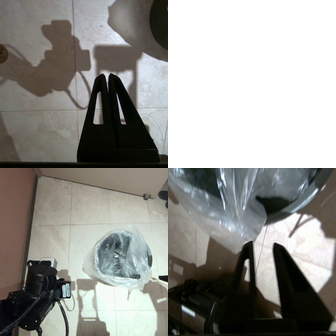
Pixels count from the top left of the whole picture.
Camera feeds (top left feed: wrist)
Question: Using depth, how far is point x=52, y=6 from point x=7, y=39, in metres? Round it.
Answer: 0.16 m

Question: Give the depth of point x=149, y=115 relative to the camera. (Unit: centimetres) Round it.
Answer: 49 cm

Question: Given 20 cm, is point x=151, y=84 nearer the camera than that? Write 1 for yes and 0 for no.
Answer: 0

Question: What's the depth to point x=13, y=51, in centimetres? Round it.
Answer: 45 cm

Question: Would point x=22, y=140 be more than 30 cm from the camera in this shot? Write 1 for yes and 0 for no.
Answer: 1

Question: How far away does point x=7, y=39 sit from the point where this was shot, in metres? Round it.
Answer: 0.44 m

